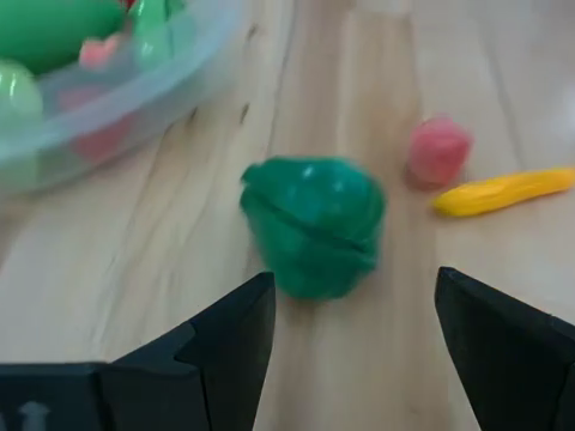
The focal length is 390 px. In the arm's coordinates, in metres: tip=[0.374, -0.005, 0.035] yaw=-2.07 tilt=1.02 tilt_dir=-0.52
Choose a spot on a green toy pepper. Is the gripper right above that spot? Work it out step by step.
Green toy pepper: at (312, 202)
Spot straight below the gripper: (344, 338)
Gap right in the picture ~ -0.012 m
Gap up in the picture ~ 0.026 m
Picture right, in the arm's axes = (cos(yaw), sin(yaw)) = (cos(-2.07), sin(-2.07)) = (-0.479, -0.878)
Picture up, in the arm's axes = (-sin(yaw), cos(yaw)) = (0.878, -0.479)
Move = gap right * picture right + gap up * picture up = -0.012 * (-0.479, -0.878) + 0.026 * (0.878, -0.479) = (0.029, -0.002) m
New position = tip + move = (0.374, -0.005) + (0.029, -0.002) = (0.403, -0.007) m
Length of the move = sqrt(0.029**2 + (-0.002)**2) = 0.029 m
Lined up (within 0.02 m)? 0.029 >= 0.02, so no
